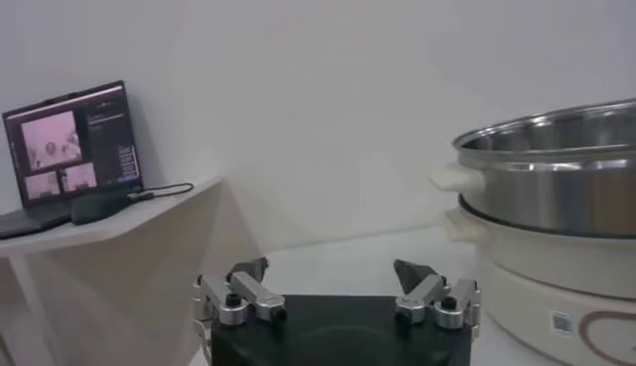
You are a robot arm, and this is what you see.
[INFO] closest to lens, point (120, 125) or the steamer at pixel (556, 169): steamer at pixel (556, 169)
[INFO] point (262, 171) depth (from camera) (metres): 0.780
[INFO] point (128, 201) camera range (metres): 0.605
[INFO] viewer distance to point (592, 215) (metres): 0.262
[INFO] point (136, 234) camera range (metres): 0.871
[INFO] point (71, 137) depth estimate (metres): 0.802
[INFO] 3D dist point (136, 234) to point (592, 215) (metres): 0.944
[INFO] sensor-to-point (40, 149) distance (metres): 0.823
